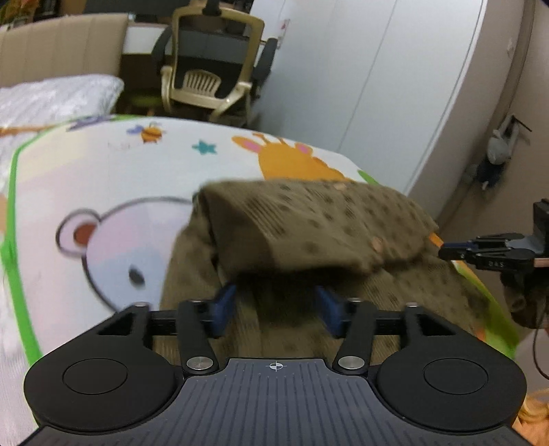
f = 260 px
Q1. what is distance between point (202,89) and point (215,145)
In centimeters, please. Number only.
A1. 86.5

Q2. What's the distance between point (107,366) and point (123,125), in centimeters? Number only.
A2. 44.8

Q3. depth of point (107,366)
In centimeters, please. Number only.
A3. 5.1

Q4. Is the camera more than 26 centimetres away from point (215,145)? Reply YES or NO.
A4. YES

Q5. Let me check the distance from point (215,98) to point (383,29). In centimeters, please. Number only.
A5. 81.4

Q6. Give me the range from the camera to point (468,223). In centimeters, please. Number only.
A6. 105.7

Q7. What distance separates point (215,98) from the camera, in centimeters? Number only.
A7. 106.9

